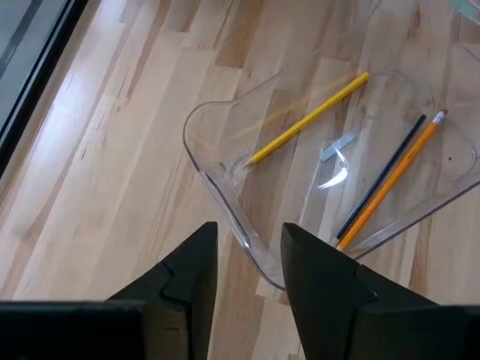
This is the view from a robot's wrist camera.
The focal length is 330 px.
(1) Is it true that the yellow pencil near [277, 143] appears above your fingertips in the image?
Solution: yes
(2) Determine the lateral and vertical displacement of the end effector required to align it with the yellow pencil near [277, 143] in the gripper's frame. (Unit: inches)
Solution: 2in to the right, 1in down
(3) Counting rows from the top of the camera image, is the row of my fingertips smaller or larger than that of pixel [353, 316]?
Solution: smaller
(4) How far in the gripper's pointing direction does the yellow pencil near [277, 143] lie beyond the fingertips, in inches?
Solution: 10in
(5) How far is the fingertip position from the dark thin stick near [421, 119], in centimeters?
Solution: 31cm
